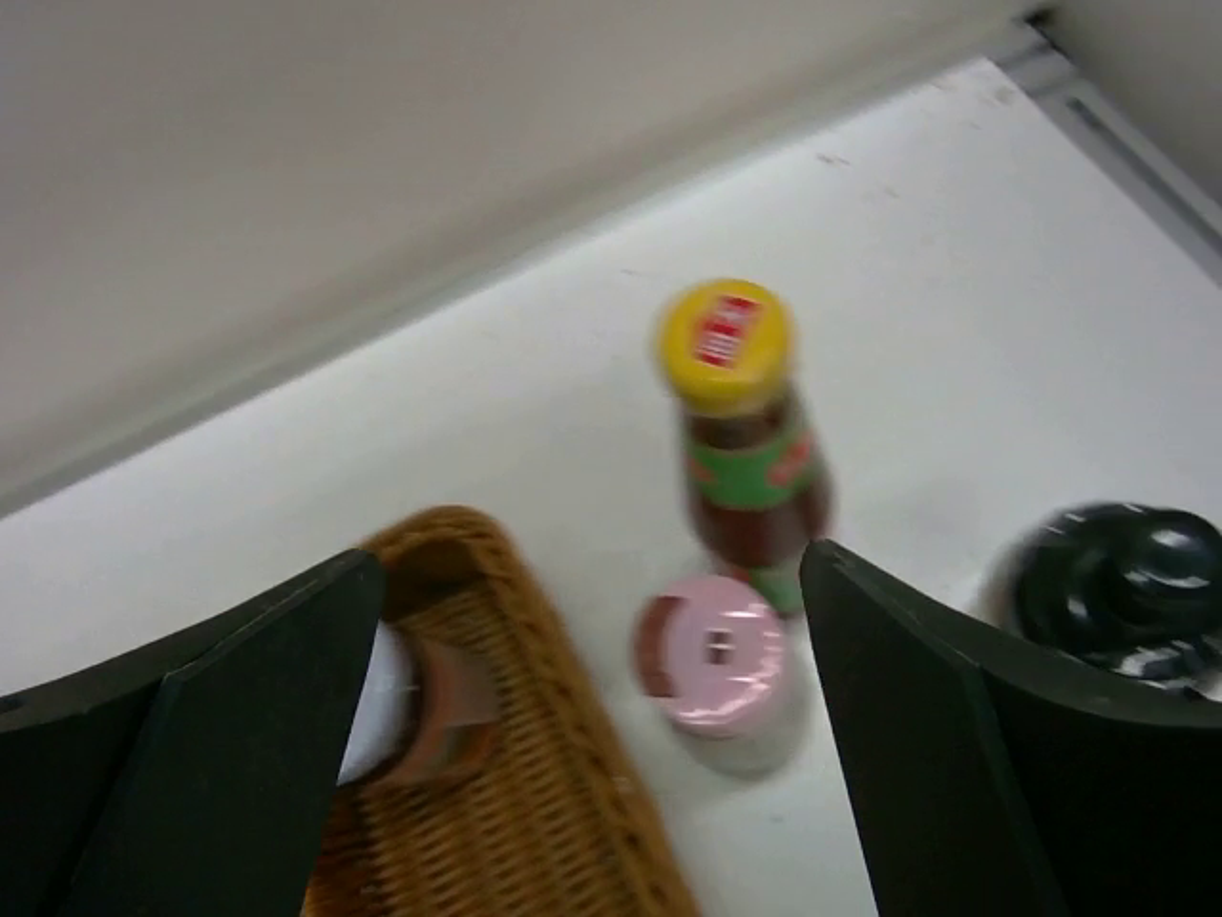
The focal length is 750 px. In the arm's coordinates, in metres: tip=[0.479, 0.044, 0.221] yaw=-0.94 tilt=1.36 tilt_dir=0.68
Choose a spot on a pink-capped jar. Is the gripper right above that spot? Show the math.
Pink-capped jar: pixel (711, 648)
Going straight down, the gripper lands at: (680, 663)
Gap right in the image: about 0.010 m
Gap up in the image: about 0.003 m
Image right, in the arm's axes = (cos(yaw), sin(yaw)) = (cos(-0.94), sin(-0.94)) = (0.590, -0.808)
Image up, in the arm's axes = (-sin(yaw), cos(yaw)) = (0.808, 0.590)
Move = gap right * image right + gap up * image up = 0.010 * (0.590, -0.808) + 0.003 * (0.808, 0.590) = (0.008, -0.006) m
Target = tip + move = (0.479, 0.044) + (0.008, -0.006) = (0.487, 0.038) m
Length of the move = sqrt(0.008^2 + (-0.006)^2) = 0.010 m
Lined up (within 0.02 m)? 0.010 < 0.02, so yes
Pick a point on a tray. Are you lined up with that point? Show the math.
Tray: pixel (554, 831)
Going straight down, the gripper lands at: (680, 663)
Gap right in the image: about -0.075 m
Gap up in the image: about -0.044 m
Image right, in the arm's axes = (cos(yaw), sin(yaw)) = (cos(-0.94), sin(-0.94)) = (0.590, -0.808)
Image up, in the arm's axes = (-sin(yaw), cos(yaw)) = (0.808, 0.590)
Move = gap right * image right + gap up * image up = -0.075 * (0.590, -0.808) + (-0.044) * (0.808, 0.590) = (-0.080, 0.035) m
Target = tip + move = (0.479, 0.044) + (-0.080, 0.035) = (0.399, 0.079) m
Length of the move = sqrt((-0.080)^2 + 0.035^2) = 0.087 m
Lined up (within 0.02 m)? 0.087 >= 0.02, so no
